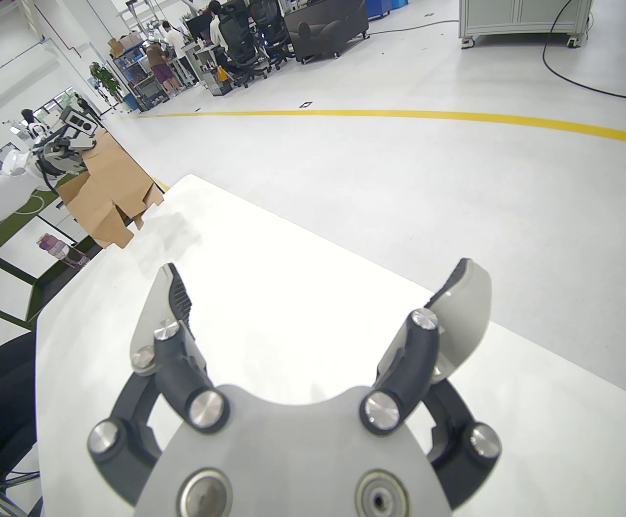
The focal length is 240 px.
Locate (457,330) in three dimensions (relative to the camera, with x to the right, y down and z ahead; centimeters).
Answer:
(4.7, 2.8, 7.2)

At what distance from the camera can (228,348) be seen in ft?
1.06

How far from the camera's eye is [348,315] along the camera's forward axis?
0.29m

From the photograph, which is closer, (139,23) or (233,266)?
(233,266)

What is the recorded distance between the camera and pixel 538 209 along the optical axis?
0.91 m

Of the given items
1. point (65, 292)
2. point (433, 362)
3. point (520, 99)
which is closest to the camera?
point (433, 362)

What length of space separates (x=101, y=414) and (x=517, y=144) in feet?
5.92

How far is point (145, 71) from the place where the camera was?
3222 millimetres

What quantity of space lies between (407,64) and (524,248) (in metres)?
2.08

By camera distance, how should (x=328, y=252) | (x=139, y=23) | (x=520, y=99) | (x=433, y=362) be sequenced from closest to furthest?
(x=433, y=362), (x=328, y=252), (x=520, y=99), (x=139, y=23)

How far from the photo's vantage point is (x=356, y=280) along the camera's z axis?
313mm

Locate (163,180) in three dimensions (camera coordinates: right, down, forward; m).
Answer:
(-1.303, -0.557, 2.024)

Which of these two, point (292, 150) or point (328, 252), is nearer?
point (328, 252)

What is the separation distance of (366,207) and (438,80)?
142.2cm

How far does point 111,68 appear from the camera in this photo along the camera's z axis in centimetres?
320.6

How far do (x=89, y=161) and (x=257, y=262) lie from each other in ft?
1.31

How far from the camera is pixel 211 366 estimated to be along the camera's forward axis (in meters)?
0.32

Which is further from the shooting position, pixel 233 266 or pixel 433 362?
pixel 233 266

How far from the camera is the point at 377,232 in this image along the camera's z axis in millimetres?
1076

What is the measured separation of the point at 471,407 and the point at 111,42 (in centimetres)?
512.3

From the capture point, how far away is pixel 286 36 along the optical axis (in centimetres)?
229.8

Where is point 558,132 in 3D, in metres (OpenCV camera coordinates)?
(1.299, -0.578, 1.099)

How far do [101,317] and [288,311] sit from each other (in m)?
0.43
